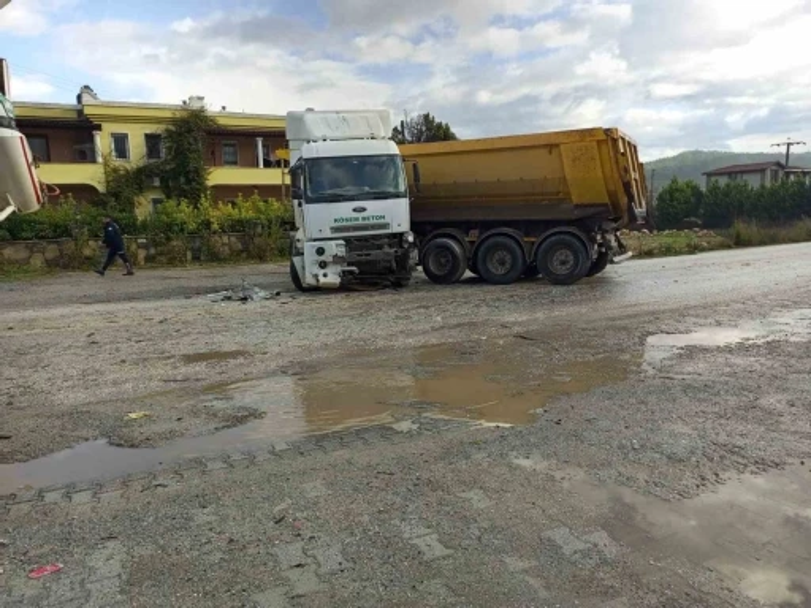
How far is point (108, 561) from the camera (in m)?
3.27
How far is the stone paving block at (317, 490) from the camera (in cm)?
405.9
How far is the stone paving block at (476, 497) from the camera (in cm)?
388.9
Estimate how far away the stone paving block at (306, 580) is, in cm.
306.2
